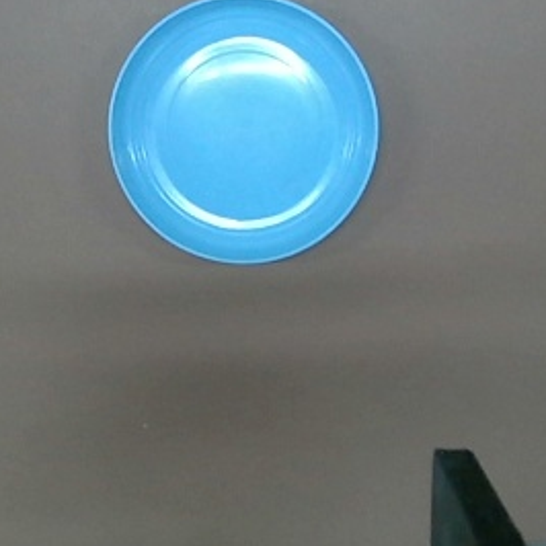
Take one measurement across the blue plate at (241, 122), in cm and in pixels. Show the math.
True size ≈ 19.5 cm
Opposite edges: (109, 129), (376, 129)
Apparent size = 376 − 109 = 267 px
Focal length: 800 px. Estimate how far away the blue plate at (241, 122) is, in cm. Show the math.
Depth = focal length × true size ÷ apparent size = 800 × 19.5 ÷ 267 = 58.4 cm
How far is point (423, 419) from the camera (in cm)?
62.0
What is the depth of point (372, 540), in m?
0.629
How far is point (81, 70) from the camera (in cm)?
60.2
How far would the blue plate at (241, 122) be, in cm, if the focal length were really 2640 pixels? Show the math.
Depth = focal length × true size ÷ apparent size = 2640 × 19.5 ÷ 267 = 192.8 cm
